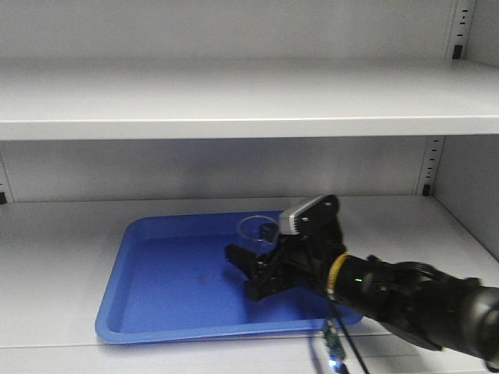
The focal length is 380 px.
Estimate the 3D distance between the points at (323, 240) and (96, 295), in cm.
33.9
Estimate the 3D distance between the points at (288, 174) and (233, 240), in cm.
20.8
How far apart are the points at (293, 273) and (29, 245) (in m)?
0.467
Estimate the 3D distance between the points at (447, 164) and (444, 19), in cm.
26.4
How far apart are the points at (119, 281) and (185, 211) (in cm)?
24.2
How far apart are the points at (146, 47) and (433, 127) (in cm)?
50.5
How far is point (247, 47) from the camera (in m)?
0.682
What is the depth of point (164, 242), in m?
0.652
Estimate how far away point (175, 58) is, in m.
0.682
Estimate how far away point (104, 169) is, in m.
0.768
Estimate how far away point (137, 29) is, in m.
0.665
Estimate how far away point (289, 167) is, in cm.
78.8
